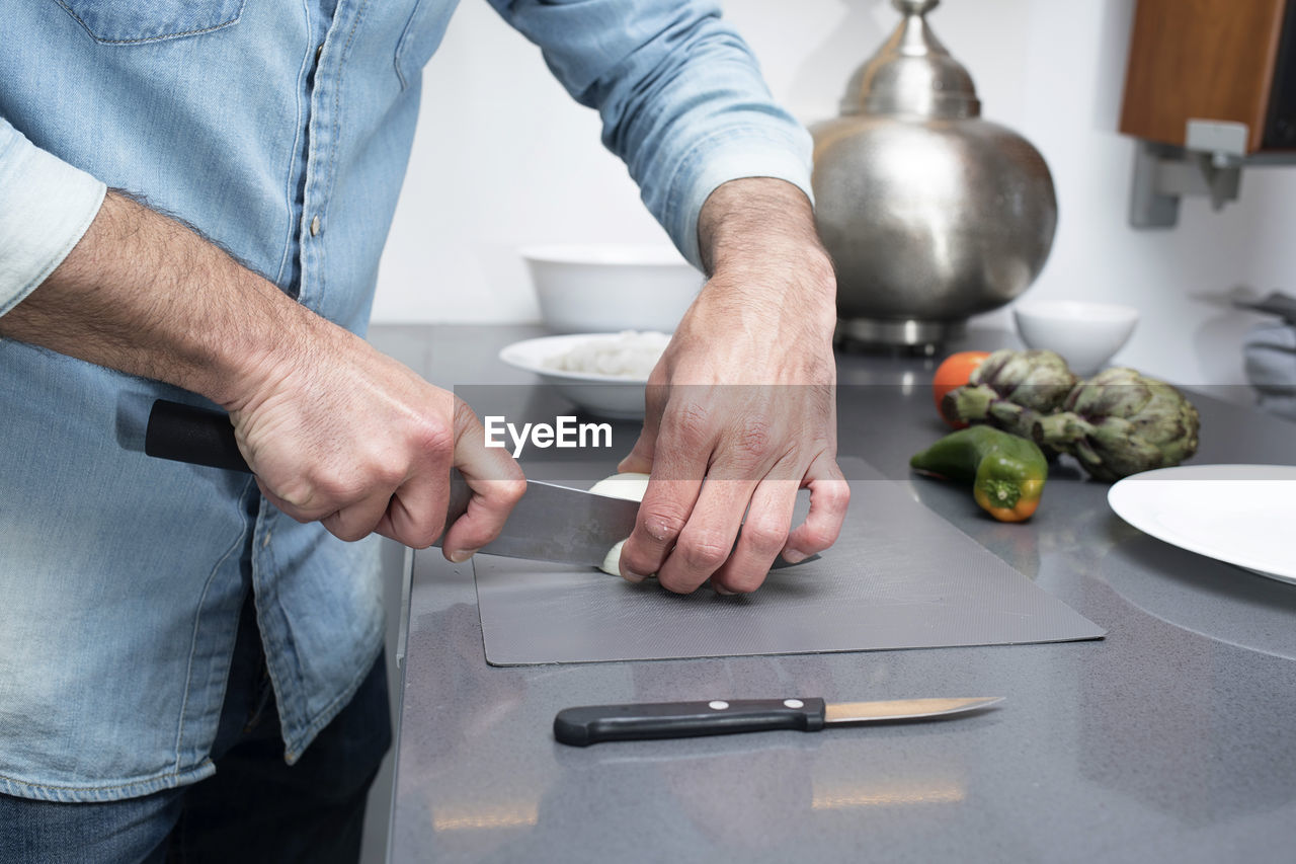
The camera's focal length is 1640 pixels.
the green artichoke at pixel (1121, 424) - width: 3 inches
the green artichoke at pixel (1121, 424) measured length: 4 inches
more distant of the gray cutting mat at pixel (791, 609) / the white plate at pixel (579, 383): the white plate
